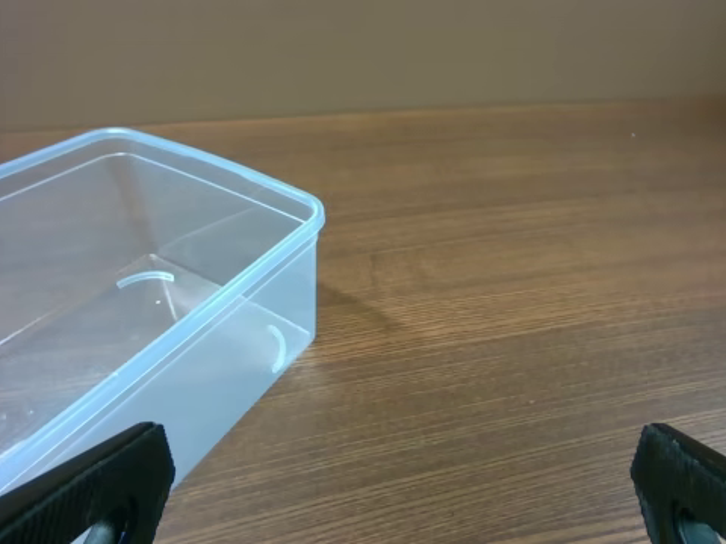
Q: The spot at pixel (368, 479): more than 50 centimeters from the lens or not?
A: No
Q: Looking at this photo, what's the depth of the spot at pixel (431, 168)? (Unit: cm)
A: 50.0 centimeters
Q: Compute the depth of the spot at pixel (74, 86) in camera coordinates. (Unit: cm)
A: 54.8 centimeters
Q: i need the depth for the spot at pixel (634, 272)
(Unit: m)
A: 0.369 meters
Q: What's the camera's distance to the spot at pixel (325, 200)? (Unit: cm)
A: 45.5 centimeters
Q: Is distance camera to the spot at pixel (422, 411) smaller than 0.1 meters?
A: No
